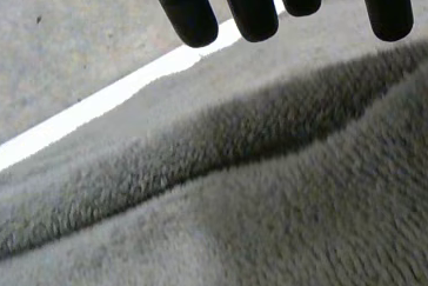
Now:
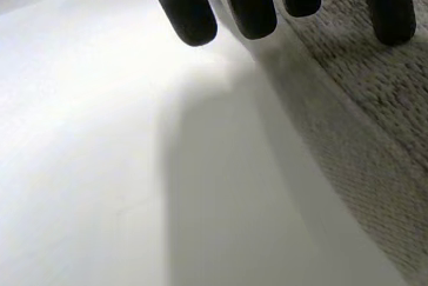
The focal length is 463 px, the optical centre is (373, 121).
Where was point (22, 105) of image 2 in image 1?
out of view
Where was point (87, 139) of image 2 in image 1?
out of view
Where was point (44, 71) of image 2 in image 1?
out of view
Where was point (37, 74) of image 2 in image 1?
out of view
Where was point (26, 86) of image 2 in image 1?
out of view
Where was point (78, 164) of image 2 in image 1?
out of view
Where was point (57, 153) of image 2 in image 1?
out of view
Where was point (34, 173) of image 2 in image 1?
out of view
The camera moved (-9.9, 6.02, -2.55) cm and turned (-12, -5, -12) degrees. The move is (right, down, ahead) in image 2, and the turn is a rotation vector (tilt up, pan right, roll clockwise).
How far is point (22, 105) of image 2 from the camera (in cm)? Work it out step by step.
Same point in image 1: out of view, so can't triangulate
Estimated depth ≈ 27.6 cm
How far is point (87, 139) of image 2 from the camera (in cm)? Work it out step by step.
Same point in image 1: out of view, so can't triangulate
Estimated depth ≈ 23.8 cm
